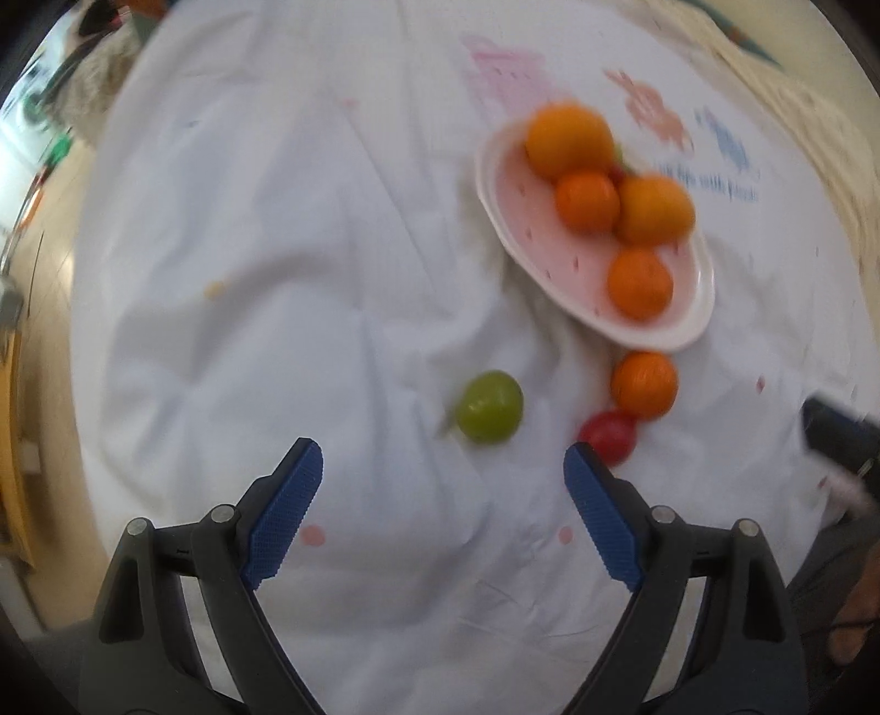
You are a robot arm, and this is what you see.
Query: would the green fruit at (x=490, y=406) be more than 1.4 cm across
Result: yes
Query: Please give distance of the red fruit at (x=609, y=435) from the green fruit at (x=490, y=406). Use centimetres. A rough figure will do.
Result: 7 cm
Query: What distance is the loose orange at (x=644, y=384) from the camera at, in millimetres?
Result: 156 mm
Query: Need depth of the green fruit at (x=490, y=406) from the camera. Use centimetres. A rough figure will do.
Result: 15 cm
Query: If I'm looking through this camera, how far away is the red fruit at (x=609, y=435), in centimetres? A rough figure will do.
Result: 16 cm
